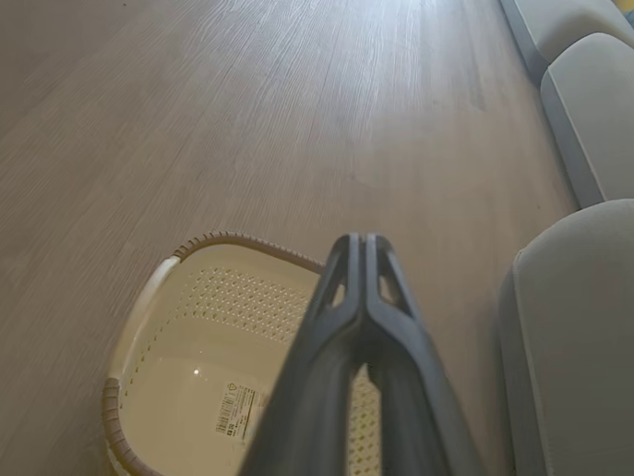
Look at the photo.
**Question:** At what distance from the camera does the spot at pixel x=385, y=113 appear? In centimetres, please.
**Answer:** 105.7

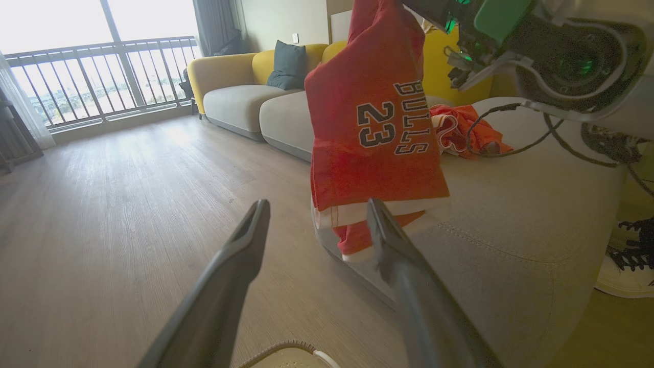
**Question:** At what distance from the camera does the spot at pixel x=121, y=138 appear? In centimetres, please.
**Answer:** 255.5

